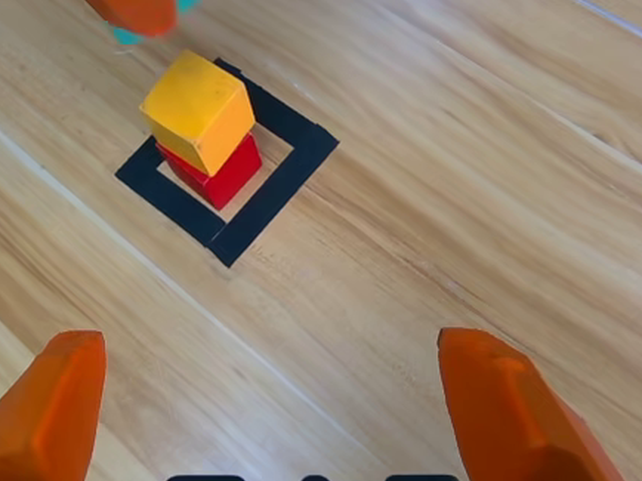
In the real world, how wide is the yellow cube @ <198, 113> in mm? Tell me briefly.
I'd say 50 millimeters.
